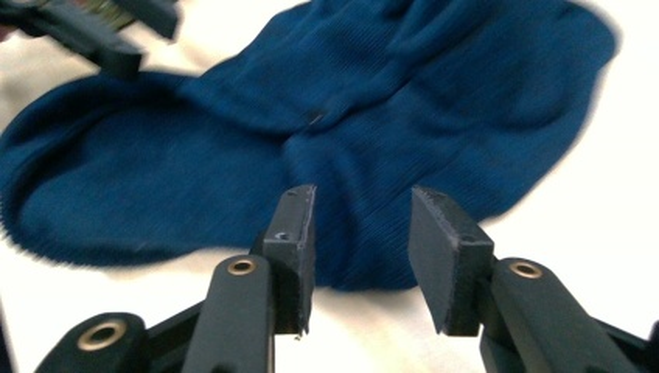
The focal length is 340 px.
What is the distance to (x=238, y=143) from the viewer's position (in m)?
0.200

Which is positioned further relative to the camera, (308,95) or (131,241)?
(308,95)

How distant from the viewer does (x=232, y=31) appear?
0.912 ft

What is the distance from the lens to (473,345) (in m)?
0.133

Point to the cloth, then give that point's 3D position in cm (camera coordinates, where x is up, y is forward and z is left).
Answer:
(373, 117), at (3.9, 19.1, -2.5)

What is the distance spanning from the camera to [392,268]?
0.139m

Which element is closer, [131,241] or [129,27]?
[131,241]

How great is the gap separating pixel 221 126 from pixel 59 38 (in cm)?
8.7

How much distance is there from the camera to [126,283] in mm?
169

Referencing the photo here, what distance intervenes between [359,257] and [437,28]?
5.37 inches

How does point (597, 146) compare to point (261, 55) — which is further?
point (261, 55)

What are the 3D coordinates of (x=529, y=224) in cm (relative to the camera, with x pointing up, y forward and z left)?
(-1.8, 15.5, -9.2)

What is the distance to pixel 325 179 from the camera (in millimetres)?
169

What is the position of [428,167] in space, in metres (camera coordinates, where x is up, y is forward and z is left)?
(0.010, 0.171, -0.050)

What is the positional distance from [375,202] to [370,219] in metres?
0.012

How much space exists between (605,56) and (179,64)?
0.289 metres

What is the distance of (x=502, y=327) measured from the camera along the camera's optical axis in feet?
0.212

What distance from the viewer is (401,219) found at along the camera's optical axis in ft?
0.500
